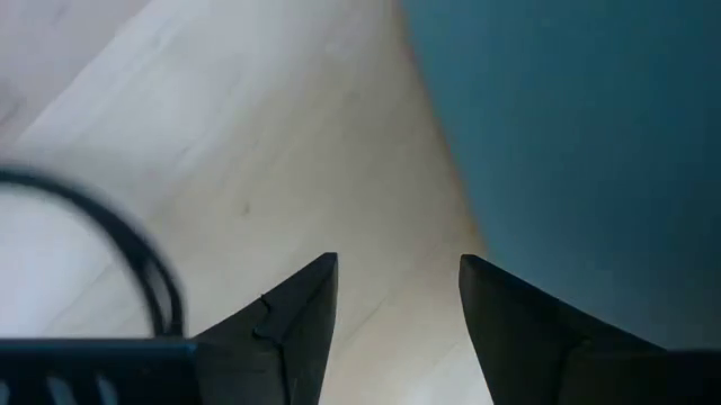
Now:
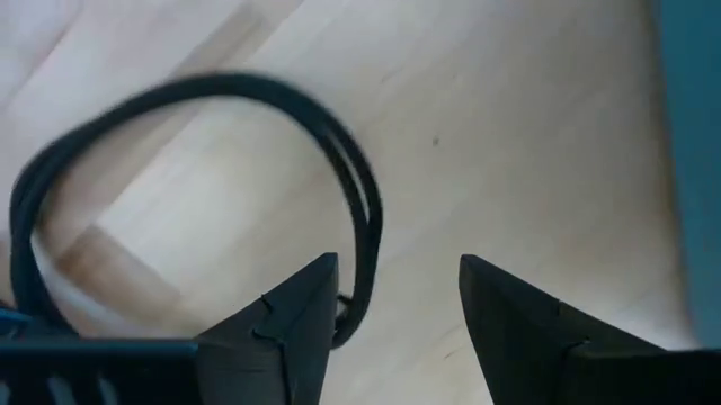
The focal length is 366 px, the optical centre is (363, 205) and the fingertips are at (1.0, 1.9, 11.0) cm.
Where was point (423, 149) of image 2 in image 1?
[233, 216]
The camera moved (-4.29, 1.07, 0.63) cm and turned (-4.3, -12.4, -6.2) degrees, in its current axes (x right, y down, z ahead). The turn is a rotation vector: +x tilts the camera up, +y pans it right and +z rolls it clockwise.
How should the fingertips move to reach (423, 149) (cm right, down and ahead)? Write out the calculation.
In image 1: (233, 216)
Lens distortion: small
Without the rotation = (233, 216) rotated by (4.3, 12.4, 6.2) degrees = (318, 179)
Disparity in x = 318 - 423 = -105 px
Pixels from centre = 318 - 363 = -45 px
Depth = (focal length × move right - pixels from centre × move ahead) / disparity = (366 × (-4.29) - (-45) × 0.63) / (-105) = (-1570.14 - (-28.35)) / (-105) = -1541.79 / (-105) = 14.7 cm
Right of the camera = (x - centre x) × depth / focal length = (423 - 363) × 14.7 / 366 = 2.4 cm
Down from the camera = (y - centre y) × depth / focal length = (149 - 205) × 14.7 / 366 = -2.2 cm
Offset = (right, down, depth) - fingertips = (2.4, -2.2, 14.7) - (1.0, 1.9, 11.0) = (1.4, -4.1, 3.7) cm
Would the fingertips close on that exact spot? no
